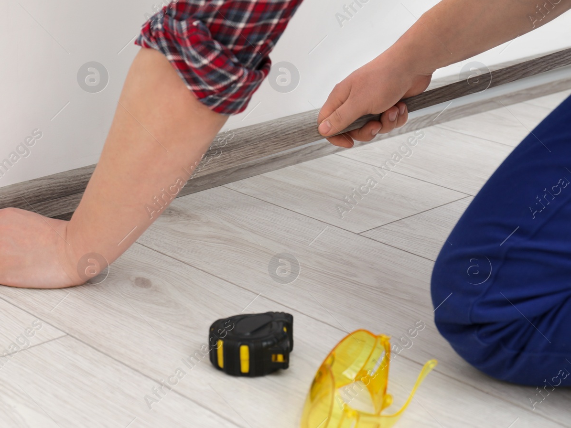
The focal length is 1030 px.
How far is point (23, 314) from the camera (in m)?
1.092
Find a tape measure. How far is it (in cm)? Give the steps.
Position in the image: (252, 343)
Edge pixels: (210, 351), (291, 337)
Size in the image = √((291 − 210)² + (351 − 337)²) = 82 px
True size ≈ 8.0 cm
Distance from the camera = focal length × true size / size in the image = 1030 × 8.0 / 82 = 100.5 cm
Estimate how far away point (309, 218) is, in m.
1.356
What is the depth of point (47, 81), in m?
1.258
